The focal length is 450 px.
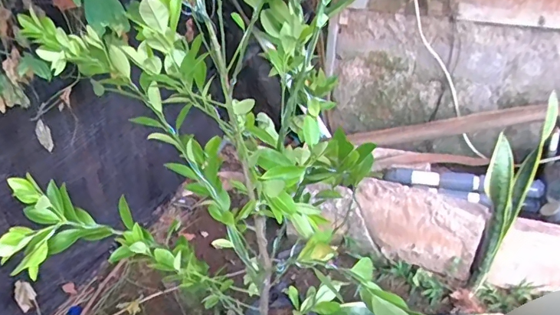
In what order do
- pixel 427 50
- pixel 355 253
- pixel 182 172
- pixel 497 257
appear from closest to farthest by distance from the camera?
1. pixel 182 172
2. pixel 497 257
3. pixel 355 253
4. pixel 427 50

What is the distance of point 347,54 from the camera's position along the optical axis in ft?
6.327

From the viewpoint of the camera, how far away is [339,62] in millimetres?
1957

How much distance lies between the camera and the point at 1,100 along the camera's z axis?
84.9cm

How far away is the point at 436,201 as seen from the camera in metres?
1.248

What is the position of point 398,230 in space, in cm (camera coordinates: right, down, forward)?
(34.3, 21.0, 131.7)

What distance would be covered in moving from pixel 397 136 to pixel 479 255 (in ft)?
1.526

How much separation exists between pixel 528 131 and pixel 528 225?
0.507 meters

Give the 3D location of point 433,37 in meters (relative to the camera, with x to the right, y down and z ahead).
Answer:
(0.580, -0.453, 1.736)

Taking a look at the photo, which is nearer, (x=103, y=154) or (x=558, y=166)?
(x=558, y=166)

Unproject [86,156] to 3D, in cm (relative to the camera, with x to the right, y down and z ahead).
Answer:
(-57.5, -0.2, 134.6)

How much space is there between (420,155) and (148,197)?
0.929 metres

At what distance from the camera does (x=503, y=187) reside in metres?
1.139

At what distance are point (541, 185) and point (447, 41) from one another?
714mm

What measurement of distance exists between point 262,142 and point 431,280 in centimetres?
96.5

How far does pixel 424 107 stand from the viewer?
70.18 inches

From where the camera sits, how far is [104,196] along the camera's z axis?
140.4cm

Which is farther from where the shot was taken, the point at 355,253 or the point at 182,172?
the point at 355,253

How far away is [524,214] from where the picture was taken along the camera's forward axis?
116.6 centimetres

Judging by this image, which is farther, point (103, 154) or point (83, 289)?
point (103, 154)

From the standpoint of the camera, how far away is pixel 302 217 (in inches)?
19.59

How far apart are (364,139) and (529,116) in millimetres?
503

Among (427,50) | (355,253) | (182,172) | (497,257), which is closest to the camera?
(182,172)
